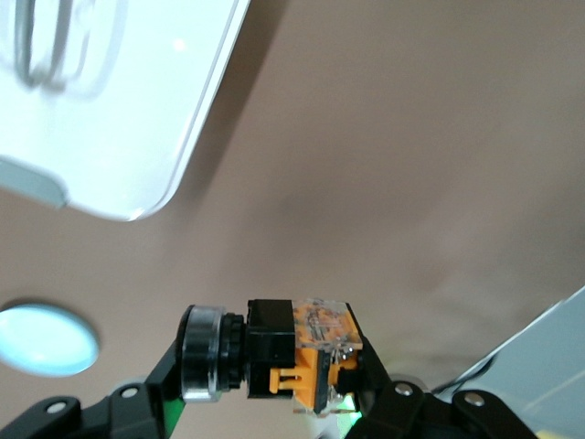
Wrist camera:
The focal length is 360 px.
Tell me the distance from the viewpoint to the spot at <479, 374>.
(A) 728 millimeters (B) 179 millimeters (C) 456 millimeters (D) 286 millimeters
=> A
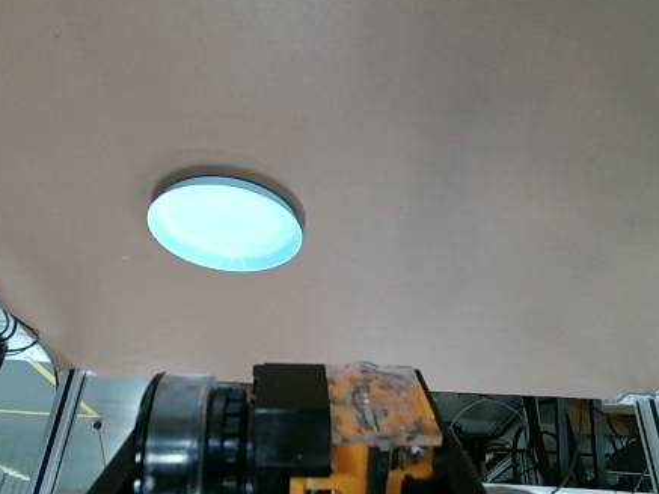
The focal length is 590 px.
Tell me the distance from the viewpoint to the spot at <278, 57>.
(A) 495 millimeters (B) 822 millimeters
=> A
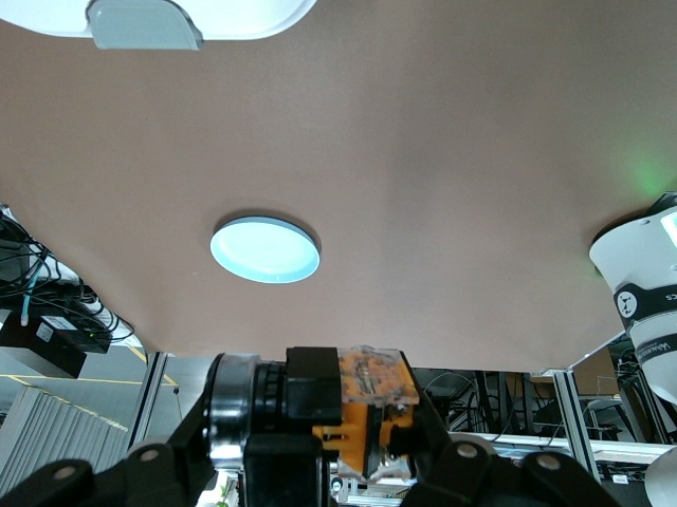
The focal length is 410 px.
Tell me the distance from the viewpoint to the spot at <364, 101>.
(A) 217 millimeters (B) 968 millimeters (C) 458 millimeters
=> C
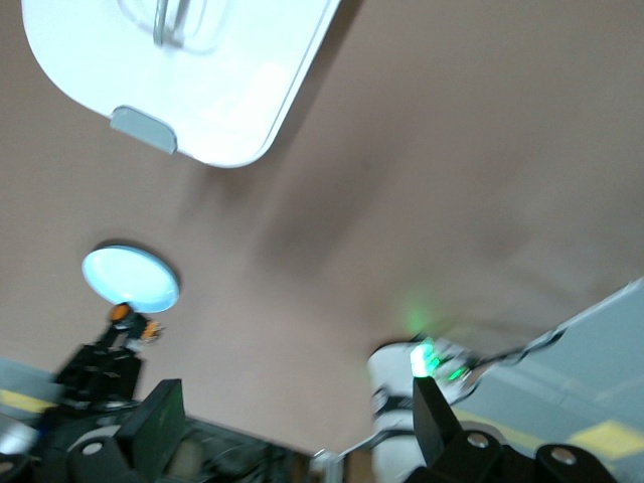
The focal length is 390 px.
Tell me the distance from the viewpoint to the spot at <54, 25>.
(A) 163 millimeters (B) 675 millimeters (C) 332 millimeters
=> C
